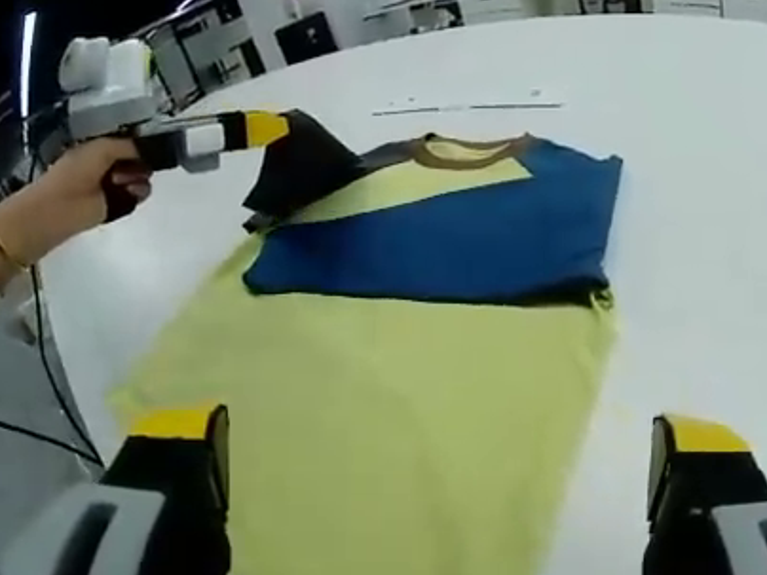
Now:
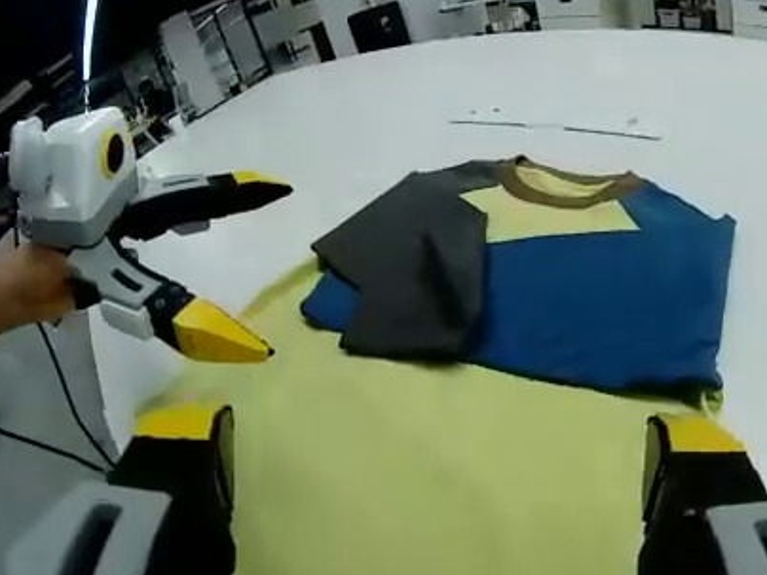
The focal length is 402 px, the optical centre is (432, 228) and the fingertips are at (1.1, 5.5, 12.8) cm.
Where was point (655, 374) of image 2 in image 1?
[548, 283]
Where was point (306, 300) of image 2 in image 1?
[248, 271]
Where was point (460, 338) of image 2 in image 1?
[384, 280]
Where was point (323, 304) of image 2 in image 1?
[263, 271]
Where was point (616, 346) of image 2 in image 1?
[514, 267]
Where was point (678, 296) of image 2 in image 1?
[567, 222]
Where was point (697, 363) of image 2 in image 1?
[583, 267]
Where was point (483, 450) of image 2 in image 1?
[408, 364]
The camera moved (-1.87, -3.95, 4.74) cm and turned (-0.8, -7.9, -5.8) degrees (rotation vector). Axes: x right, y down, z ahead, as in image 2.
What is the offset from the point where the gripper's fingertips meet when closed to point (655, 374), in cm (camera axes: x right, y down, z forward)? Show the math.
Match in image 1: (548, 283)
Lens distortion: too large to triangulate
Estimated depth ≈ 18.0 cm
Right of the camera ≈ 11.9 cm
Down from the camera ≈ 7.8 cm
From the fingertips = (right, down, depth) - fingertips = (11.9, 7.8, 18.0) - (1.1, 5.5, 12.8) = (10.8, 2.3, 5.2) cm
If I closed now, would that point be between the fingertips? no
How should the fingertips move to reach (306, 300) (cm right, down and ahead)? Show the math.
Match in image 1: (248, 271)
Lens distortion: small
With the camera's turn undone = (248, 271) rotated by (0.8, 7.9, 5.8) degrees = (309, 248)
Shift in y = 248 - 300 = -52 px
Pixels from centre = 248 - 228 = 20 px
Depth = (focal length * move down - pixels from centre * move ahead) / shift = (402 * (-3.95) - 20 * 4.74) / (-52) = (-1587.9 - 94.8) / (-52) = -1682.7 / (-52) = 32.4 cm
Right of the camera ≈ -10.6 cm
Down from the camera ≈ 6.1 cm
From the fingertips = (right, down, depth) - fingertips = (-10.6, 6.1, 32.4) - (1.1, 5.5, 12.8) = (-11.7, 0.6, 19.6) cm
If I closed now, would that point be between the fingertips? no
